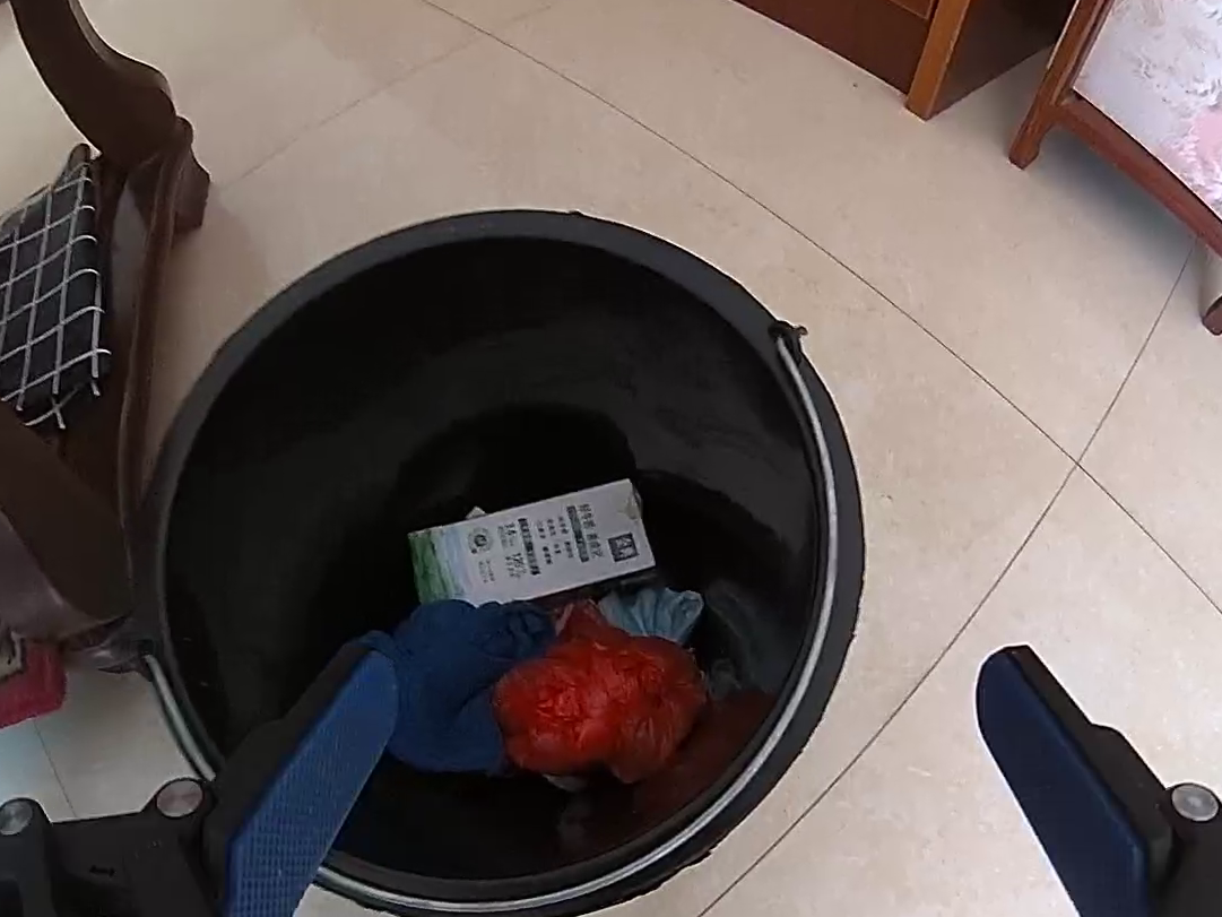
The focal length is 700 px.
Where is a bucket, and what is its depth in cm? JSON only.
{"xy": [226, 394], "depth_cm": 21.6}
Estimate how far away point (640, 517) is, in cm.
37.9
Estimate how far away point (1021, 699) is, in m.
0.09
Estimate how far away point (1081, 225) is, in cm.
61.3
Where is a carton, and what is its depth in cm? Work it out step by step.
Location: (531, 552)
Edge pixels: (414, 575), (644, 525)
Size in pixels = sqrt((644 - 414)**2 + (575 - 525)**2) = 235 px
Actual size ~ 13.0 cm
Distance from the camera = focal length * actual size / size in pixels = 700 * 13.0 / 235 = 38.7 cm
